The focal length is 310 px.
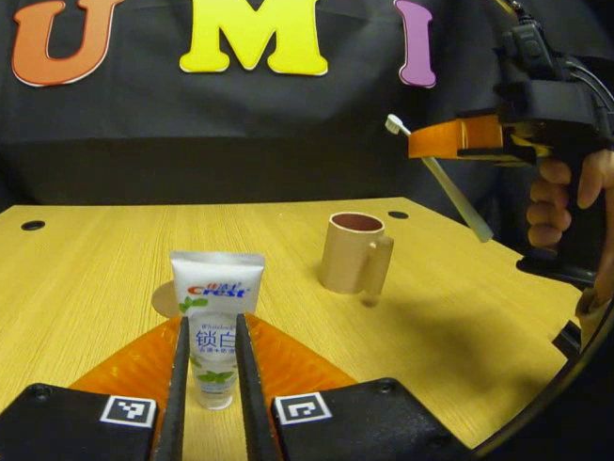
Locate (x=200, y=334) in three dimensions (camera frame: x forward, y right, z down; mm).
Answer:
(146, -52, 65)

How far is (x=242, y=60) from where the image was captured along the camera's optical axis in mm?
540

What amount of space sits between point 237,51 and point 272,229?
438 mm

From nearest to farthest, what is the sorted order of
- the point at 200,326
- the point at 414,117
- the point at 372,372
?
1. the point at 200,326
2. the point at 372,372
3. the point at 414,117

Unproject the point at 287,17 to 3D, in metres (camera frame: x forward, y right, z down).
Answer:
(0.529, 0.002, -0.542)

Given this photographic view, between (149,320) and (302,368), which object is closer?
(302,368)

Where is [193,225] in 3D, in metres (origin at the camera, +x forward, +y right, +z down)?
(0.549, -0.218, -0.009)

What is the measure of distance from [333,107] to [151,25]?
1.533 feet

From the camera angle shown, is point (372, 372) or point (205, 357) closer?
point (205, 357)

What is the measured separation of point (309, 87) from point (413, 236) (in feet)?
1.40

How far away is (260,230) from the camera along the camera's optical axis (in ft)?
1.85

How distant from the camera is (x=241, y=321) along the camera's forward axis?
141 mm

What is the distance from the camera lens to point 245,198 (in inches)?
27.08

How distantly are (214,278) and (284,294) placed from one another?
0.831 ft

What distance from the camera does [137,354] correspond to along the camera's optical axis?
0.326ft

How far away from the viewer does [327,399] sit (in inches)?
3.12

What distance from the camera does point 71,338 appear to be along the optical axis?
0.21 meters

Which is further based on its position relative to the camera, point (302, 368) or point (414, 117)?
point (414, 117)

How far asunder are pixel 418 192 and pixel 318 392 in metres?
0.84

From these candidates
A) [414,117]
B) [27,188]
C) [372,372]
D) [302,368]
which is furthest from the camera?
[414,117]

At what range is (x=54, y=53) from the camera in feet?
1.19

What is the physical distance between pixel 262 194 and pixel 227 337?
57.4 cm

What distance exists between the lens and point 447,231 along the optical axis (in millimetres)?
649
